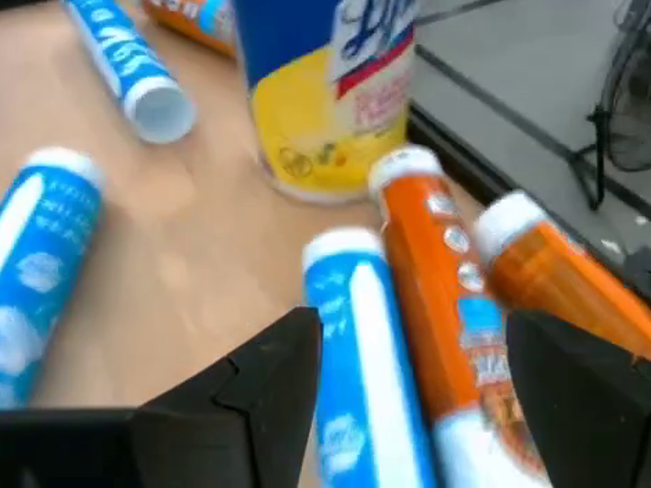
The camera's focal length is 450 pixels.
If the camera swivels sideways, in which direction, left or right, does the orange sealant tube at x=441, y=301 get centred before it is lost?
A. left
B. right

B. right

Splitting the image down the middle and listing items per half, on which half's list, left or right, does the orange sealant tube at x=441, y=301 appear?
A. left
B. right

B. right

